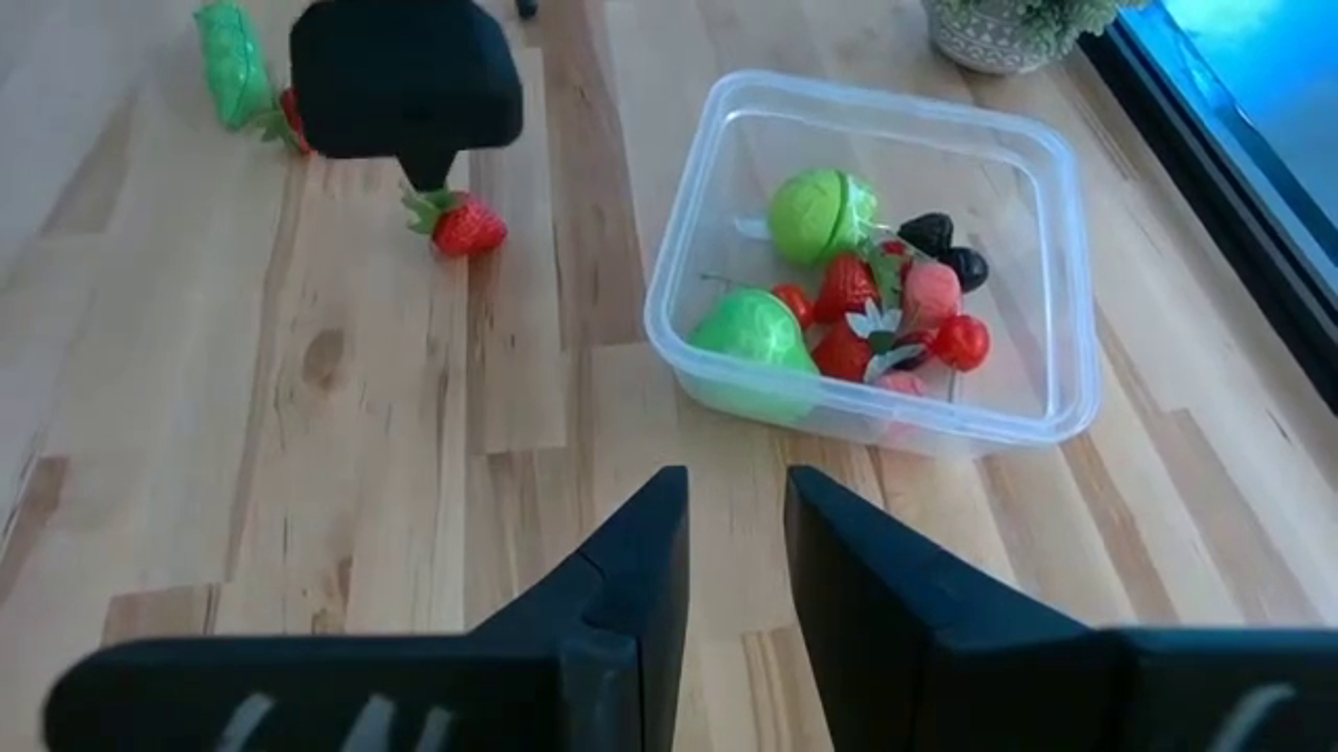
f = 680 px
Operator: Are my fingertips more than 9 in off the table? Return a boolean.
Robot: false
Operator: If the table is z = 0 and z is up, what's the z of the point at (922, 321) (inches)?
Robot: It's 0.7 in up.
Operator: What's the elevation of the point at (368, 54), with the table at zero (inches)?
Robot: It's 5.9 in up.
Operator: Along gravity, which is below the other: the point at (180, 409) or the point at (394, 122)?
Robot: It's the point at (180, 409).
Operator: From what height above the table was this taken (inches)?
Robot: It's 10.7 in up.
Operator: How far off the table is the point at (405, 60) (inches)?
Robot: Its height is 5.8 in.
